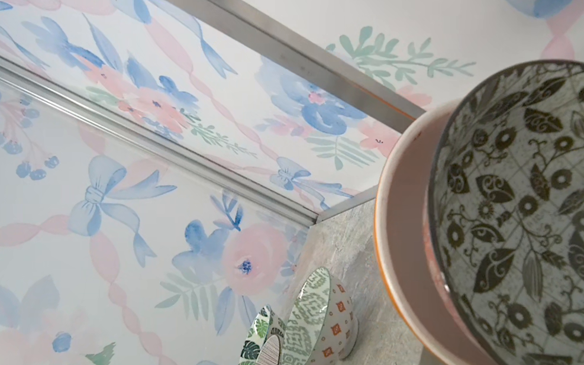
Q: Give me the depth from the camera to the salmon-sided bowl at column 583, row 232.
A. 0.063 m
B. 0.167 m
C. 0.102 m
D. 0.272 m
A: B
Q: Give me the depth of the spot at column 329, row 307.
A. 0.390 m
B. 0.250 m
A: A
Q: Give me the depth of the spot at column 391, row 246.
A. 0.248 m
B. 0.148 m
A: B
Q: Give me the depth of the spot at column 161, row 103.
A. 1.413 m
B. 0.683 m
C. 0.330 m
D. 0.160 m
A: B
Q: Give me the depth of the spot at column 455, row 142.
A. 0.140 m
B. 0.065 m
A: A
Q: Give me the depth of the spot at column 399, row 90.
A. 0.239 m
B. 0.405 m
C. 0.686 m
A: B
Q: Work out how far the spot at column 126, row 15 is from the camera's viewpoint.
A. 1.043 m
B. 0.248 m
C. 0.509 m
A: C
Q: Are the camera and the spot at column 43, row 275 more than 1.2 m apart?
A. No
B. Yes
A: A
